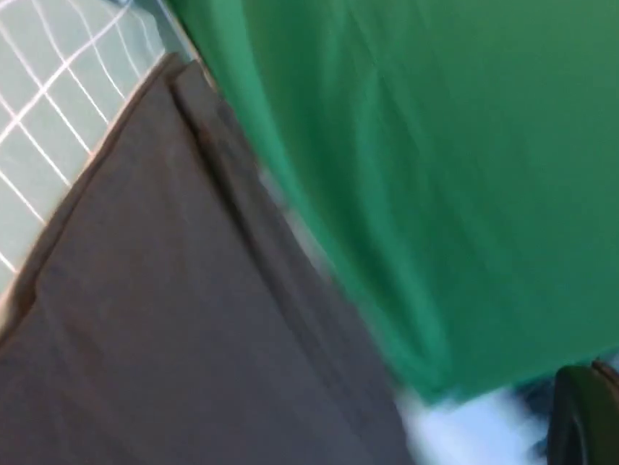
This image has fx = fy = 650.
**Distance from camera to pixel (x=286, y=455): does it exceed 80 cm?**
No.

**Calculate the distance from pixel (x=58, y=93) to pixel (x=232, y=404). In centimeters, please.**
Just about 23 cm.

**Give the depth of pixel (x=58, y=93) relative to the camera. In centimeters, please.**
43 cm.

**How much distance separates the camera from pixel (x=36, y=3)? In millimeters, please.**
It's about 442 mm away.

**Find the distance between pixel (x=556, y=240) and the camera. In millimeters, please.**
Pixel (x=556, y=240) sits about 754 mm away.

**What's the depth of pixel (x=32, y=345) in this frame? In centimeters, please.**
It's about 33 cm away.

